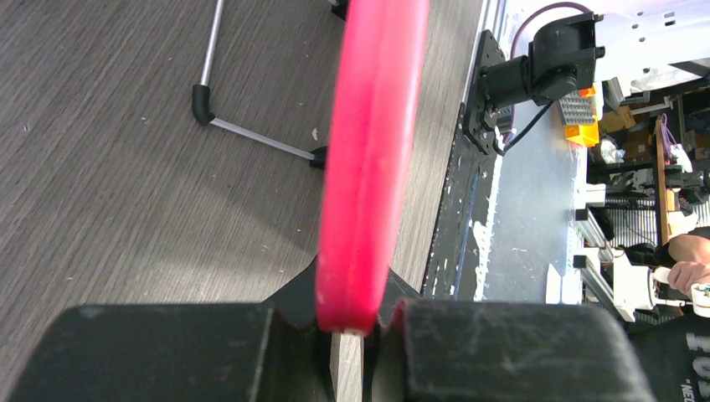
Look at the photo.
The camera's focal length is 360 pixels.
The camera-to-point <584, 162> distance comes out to 94.8 centimetres.
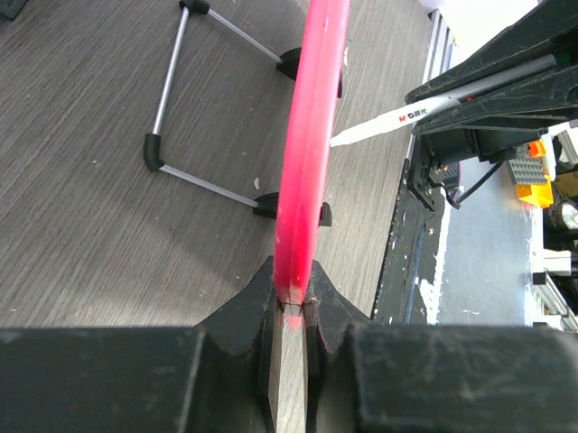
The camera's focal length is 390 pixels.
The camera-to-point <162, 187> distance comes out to 27.6 centimetres.
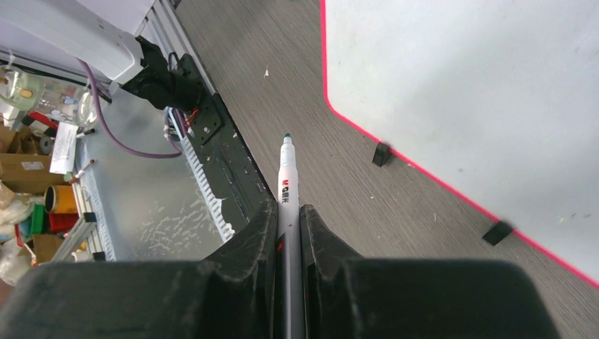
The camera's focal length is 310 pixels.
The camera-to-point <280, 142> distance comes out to 47.5 centimetres.
